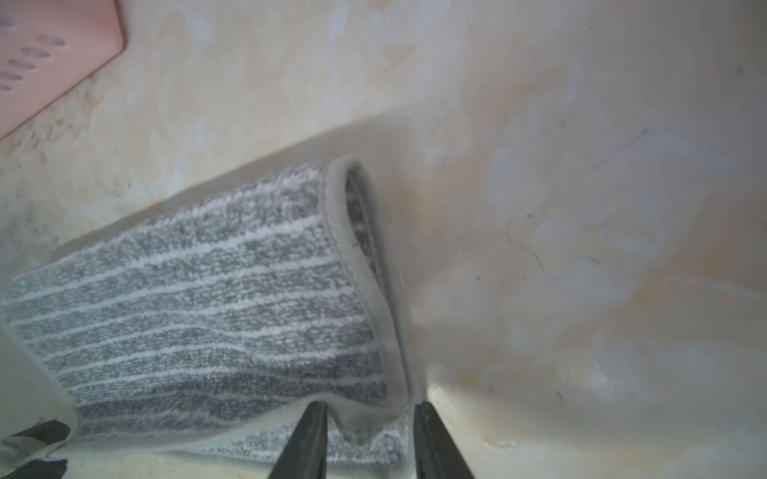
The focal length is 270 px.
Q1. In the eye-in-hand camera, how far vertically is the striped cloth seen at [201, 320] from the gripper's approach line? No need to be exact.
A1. 6 mm up

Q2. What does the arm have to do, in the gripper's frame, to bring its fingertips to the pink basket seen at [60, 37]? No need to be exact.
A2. 143 mm left; 113 mm up; 82 mm forward

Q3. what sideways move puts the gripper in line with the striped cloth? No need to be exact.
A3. 82 mm left

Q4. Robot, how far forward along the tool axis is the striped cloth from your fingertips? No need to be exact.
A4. 32 mm

